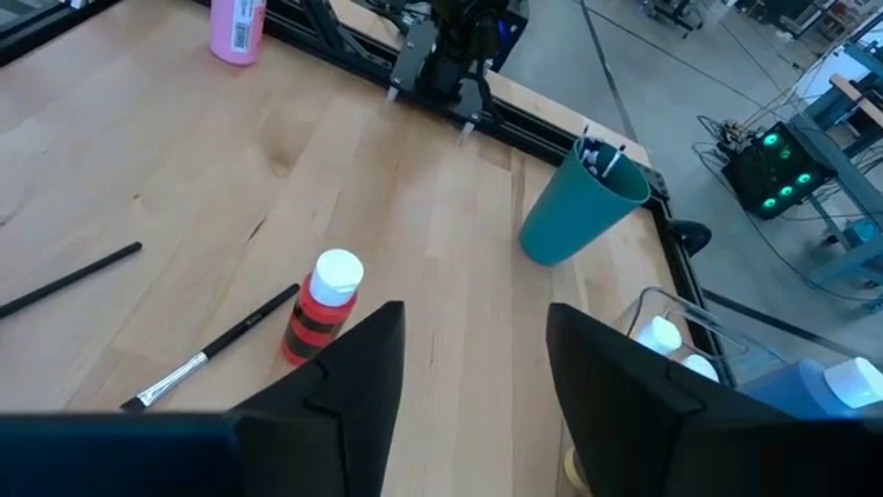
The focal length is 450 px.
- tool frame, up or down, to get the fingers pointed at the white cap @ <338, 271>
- It's down.
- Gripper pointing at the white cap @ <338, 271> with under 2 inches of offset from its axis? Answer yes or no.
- No.
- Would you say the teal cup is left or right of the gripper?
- Right, no doubt.
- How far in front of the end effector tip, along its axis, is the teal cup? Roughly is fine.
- About 12 inches along the axis.
